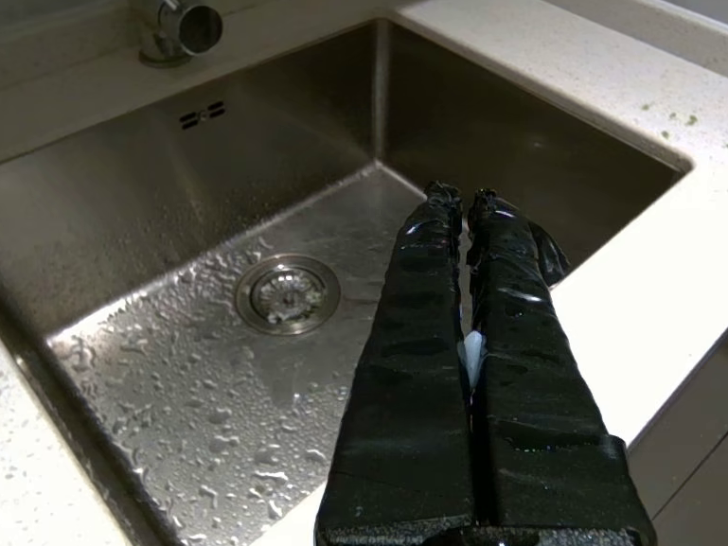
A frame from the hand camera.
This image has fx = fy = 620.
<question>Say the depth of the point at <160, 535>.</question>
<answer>about 19.4 in</answer>
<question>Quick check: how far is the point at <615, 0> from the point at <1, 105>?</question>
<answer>about 24.3 in</answer>
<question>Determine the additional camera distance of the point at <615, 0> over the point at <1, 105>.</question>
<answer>about 3.7 in</answer>
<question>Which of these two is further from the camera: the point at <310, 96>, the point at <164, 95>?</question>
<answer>the point at <310, 96></answer>
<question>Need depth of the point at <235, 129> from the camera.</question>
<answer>about 25.4 in</answer>
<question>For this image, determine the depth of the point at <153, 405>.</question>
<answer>about 22.6 in</answer>
